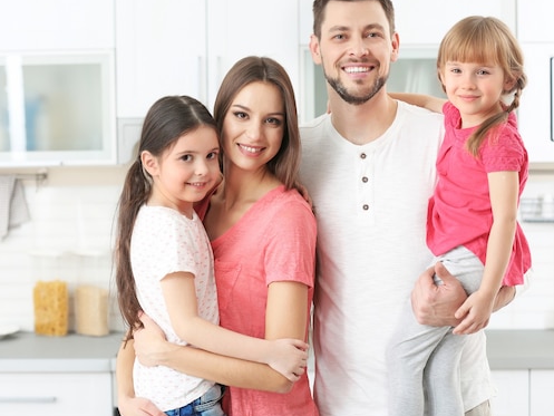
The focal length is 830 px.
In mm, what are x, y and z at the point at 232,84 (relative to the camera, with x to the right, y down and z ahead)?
(-91, -252, 1693)

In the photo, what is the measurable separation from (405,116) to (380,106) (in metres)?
0.07

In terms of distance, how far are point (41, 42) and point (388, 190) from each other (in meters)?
1.87

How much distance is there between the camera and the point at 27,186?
11.9 feet

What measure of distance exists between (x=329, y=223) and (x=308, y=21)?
1416 mm

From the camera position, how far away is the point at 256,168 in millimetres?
1759

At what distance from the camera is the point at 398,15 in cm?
304

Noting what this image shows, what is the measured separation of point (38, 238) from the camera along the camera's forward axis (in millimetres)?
3625

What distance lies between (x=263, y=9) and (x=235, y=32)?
0.44 feet

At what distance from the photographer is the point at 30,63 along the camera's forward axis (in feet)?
10.5

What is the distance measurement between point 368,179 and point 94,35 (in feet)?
5.61

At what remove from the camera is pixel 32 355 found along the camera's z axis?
10.1 feet

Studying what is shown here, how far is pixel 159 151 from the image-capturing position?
66.0 inches

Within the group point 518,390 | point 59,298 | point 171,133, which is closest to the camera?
point 171,133

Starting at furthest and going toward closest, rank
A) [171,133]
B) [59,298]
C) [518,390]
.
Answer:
[59,298] → [518,390] → [171,133]

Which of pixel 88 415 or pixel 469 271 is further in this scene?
pixel 88 415

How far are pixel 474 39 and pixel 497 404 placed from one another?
5.50 feet

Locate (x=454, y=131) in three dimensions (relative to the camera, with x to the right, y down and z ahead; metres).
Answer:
(0.37, -0.16, 1.72)

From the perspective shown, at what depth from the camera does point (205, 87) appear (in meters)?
3.09

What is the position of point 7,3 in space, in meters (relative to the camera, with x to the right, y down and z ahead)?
(-1.02, -0.77, 3.17)

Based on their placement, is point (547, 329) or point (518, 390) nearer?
point (518, 390)

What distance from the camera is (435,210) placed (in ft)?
5.74

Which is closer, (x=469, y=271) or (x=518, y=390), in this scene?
(x=469, y=271)
